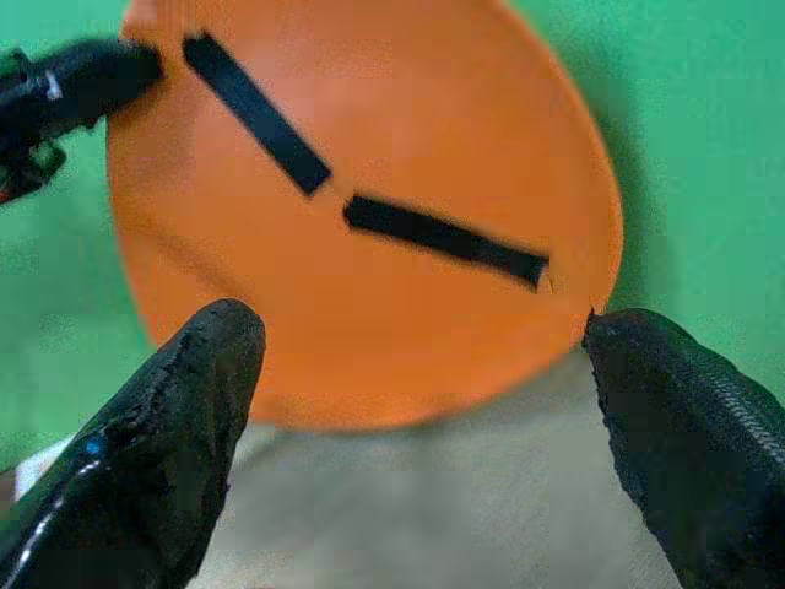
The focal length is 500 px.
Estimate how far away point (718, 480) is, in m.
0.064
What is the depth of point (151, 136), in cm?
23.6
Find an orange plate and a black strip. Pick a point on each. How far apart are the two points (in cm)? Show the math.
Orange plate: at (434, 104), depth ≈ 21.6 cm
Black strip: at (209, 58), depth ≈ 22.3 cm
Gap in the image plane ≈ 10.4 cm
Depth gap = 22.3 − 21.6 = 0.7 cm
Straight-line distance = √(gap in the image plane² + depth gap²) = √(10.4² + 0.7²) = 10.4 cm
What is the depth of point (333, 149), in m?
0.233
